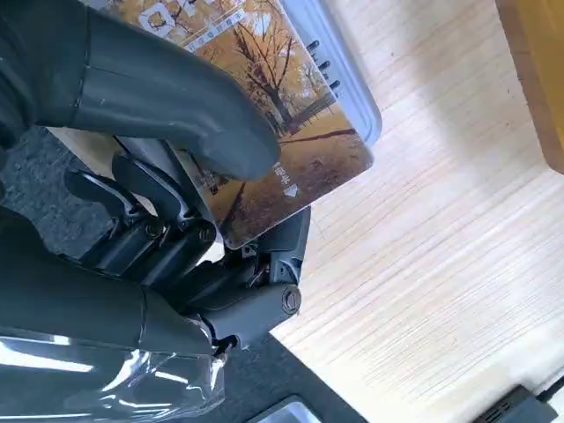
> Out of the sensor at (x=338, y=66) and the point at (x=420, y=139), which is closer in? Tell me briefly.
Going with the sensor at (x=338, y=66).
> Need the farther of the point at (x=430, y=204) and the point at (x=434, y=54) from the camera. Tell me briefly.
The point at (x=430, y=204) lies farther out.
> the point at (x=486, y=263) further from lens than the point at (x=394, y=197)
yes
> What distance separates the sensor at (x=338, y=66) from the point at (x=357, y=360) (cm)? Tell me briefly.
Straight line: 19.8 cm.
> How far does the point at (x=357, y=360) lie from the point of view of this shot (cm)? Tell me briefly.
26.8 cm, roughly.
